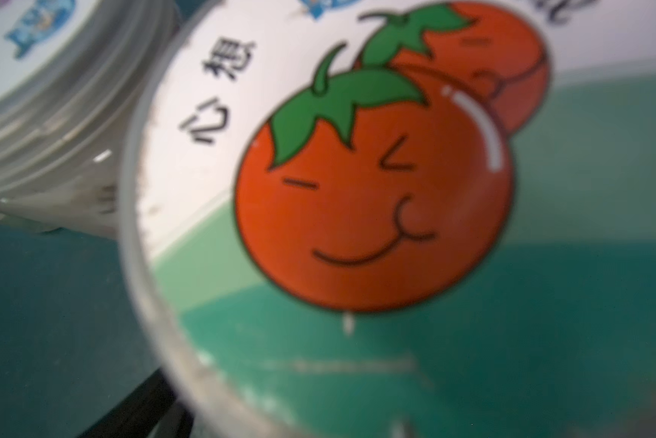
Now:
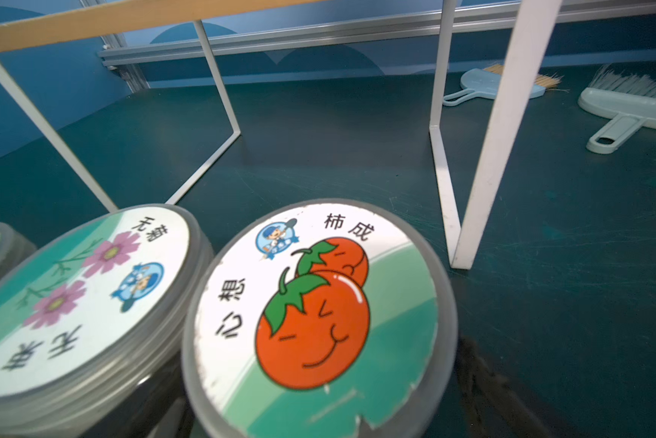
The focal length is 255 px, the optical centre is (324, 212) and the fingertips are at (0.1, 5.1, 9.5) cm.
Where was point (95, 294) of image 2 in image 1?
out of view
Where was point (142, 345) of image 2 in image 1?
[54, 110]
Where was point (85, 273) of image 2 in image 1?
out of view
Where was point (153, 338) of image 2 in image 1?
[72, 104]
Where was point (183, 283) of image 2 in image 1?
[108, 27]
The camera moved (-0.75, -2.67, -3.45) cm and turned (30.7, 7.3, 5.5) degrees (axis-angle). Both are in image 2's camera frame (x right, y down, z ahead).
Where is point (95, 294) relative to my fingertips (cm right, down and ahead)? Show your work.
In image 1: out of view, so can't triangulate
Depth by eye ≈ 9.7 cm
Right of the camera ≈ -8.7 cm
Down from the camera ≈ 2.9 cm
From the fingertips = (right, down, depth) - fingertips = (-8.7, 2.9, 9.7) - (0.1, 5.1, 9.5) = (-8.8, -2.2, 0.2) cm
Between the fingers? no
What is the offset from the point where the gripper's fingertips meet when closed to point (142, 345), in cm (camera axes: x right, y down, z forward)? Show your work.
In image 1: (54, 110)
Lens distortion: small
With the camera's turn undone = (54, 110) rotated by (-30.7, -7.3, -5.5) degrees = (-14, 278)
Shift in x = -14 - 142 = -156 px
Pixels from centre = -14 - 324 = -338 px
Depth = (focal length · move right - pixels from centre · move ahead) / shift = (255 · (-0.75) - (-338) · (-3.45)) / (-156) = (-191.25 - 1166.1) / (-156) = -1357.35 / (-156) = 8.7 cm
Right of the camera ≈ -6.2 cm
Down from the camera ≈ 4.3 cm
From the fingertips = (right, down, depth) - fingertips = (-6.2, 4.3, 8.7) - (0.1, 5.1, 9.5) = (-6.3, -0.8, -0.8) cm
Between the fingers? no
